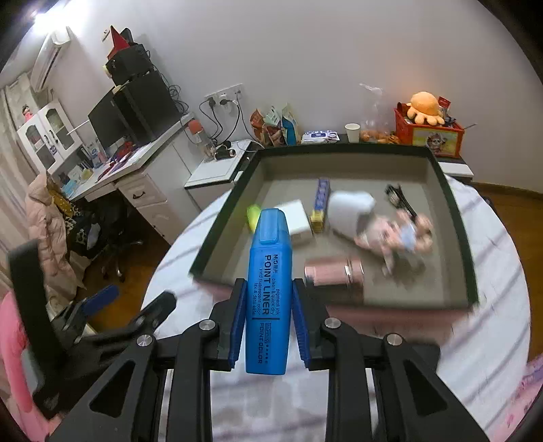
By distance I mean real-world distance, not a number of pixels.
Between the spot at pixel (386,220) and the spot at pixel (180,267), the distance is twenty-eight centimetres.
Of the spot at pixel (306,203) and the spot at pixel (137,171), the camera is farther from the spot at pixel (137,171).
The range from the camera to the spot at pixel (110,170) is ninety-eight centimetres.
The depth of the spot at pixel (111,124) is one hundred two centimetres.
The depth of the spot at pixel (386,220) is nineteen centimetres.
Of the spot at pixel (180,267) and the spot at pixel (122,133), the one sitting further away is the spot at pixel (122,133).
